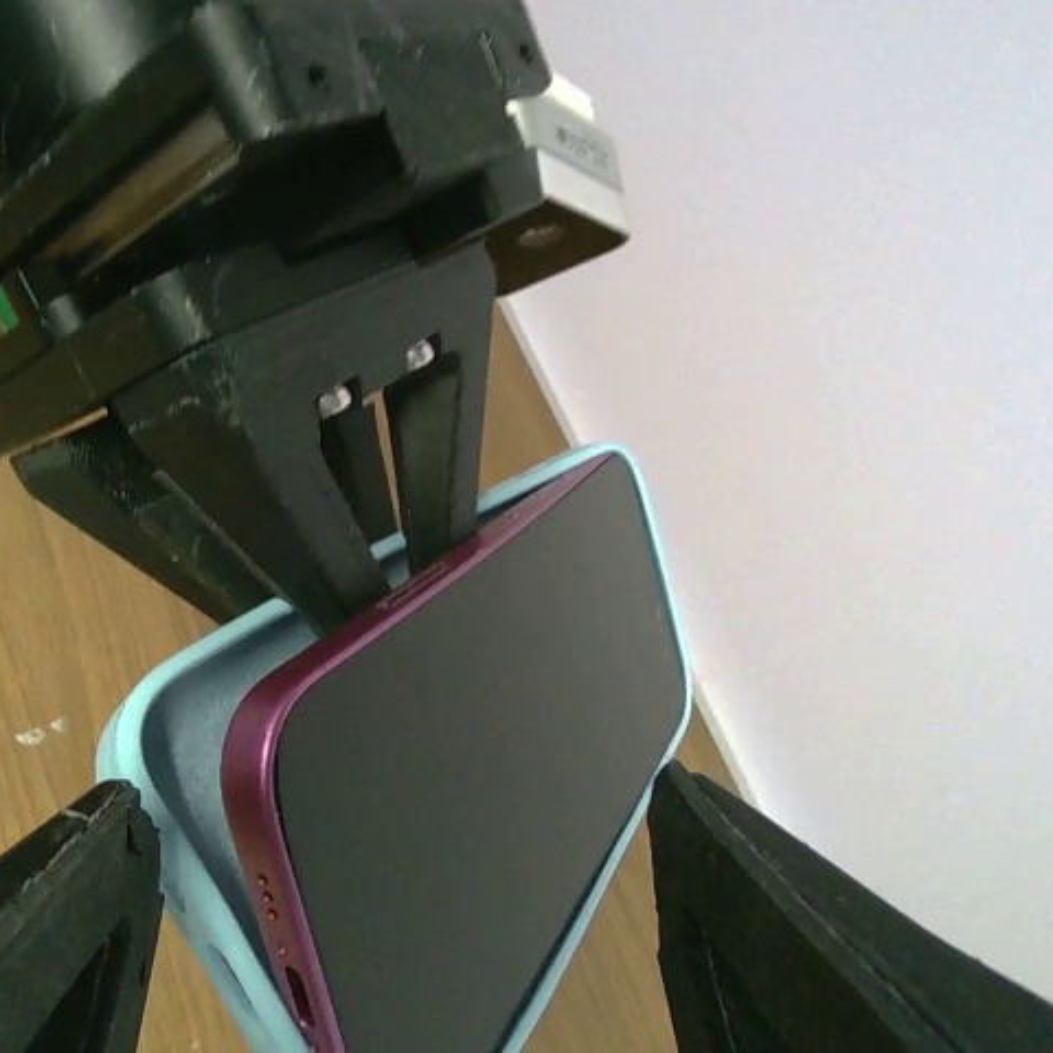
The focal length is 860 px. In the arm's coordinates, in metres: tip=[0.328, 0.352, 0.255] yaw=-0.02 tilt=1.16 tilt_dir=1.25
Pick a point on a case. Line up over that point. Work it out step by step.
Case: pixel (163, 771)
Going straight down, the gripper lands at: (357, 845)
Gap right in the image ≈ -0.020 m
Gap up in the image ≈ 0.009 m
Image right, in the arm's axes = (cos(yaw), sin(yaw)) = (cos(-0.02), sin(-0.02)) = (1.000, -0.020)
Image up, in the arm's axes = (-sin(yaw), cos(yaw)) = (0.020, 1.000)
Move = gap right × image right + gap up × image up = -0.020 × (1.000, -0.020) + 0.009 × (0.020, 1.000) = (-0.020, 0.009) m
New position = tip + move = (0.328, 0.352) + (-0.020, 0.009) = (0.308, 0.361) m
Distance to move = √((-0.020)² + 0.009²) = 0.022 m
Lined up before the move (within 0.02 m)? 0.022 ≥ 0.02, so no
